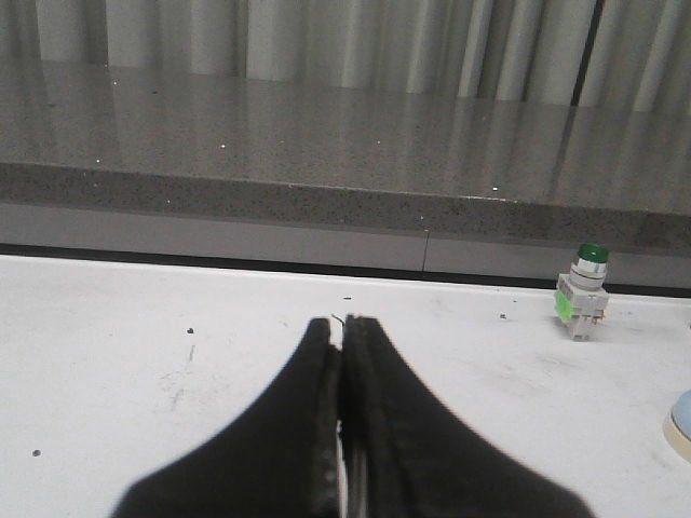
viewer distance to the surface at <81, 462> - 12.1in
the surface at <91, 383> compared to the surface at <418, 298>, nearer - the surface at <91, 383>
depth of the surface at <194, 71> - 42.4in
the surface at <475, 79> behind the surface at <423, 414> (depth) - 39.7in
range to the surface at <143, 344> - 16.1in
